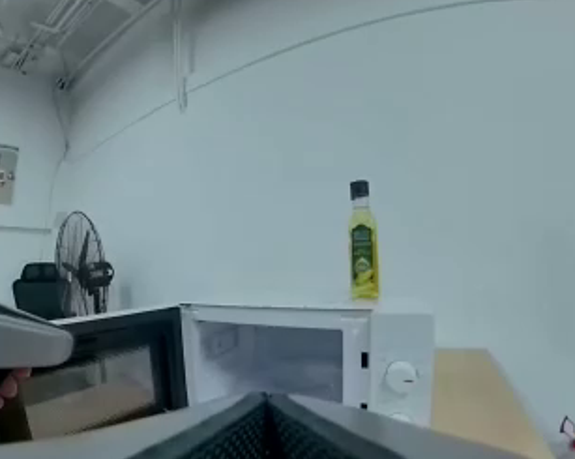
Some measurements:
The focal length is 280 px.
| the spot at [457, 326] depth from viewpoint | 34.5 in |
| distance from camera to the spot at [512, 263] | 32.2 in |
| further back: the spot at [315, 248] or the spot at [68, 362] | the spot at [315, 248] |
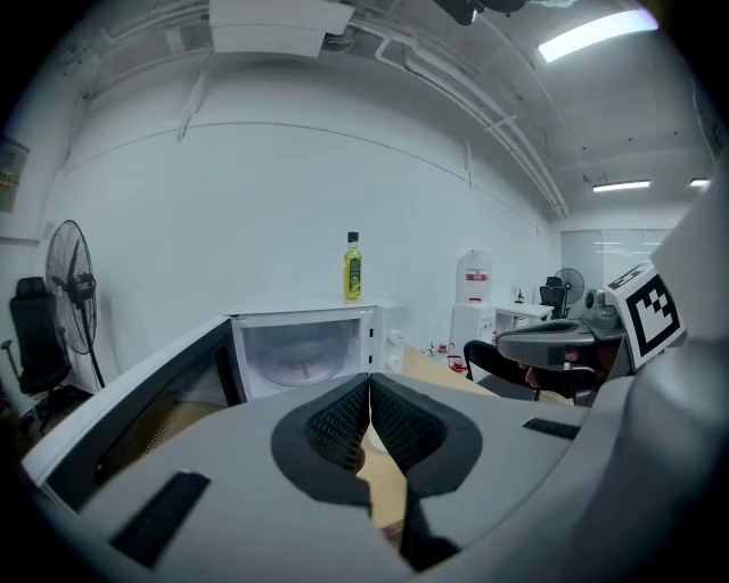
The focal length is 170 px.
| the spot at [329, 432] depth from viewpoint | 2.6 in |
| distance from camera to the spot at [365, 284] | 45.5 in |
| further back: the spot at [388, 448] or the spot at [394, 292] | the spot at [394, 292] |
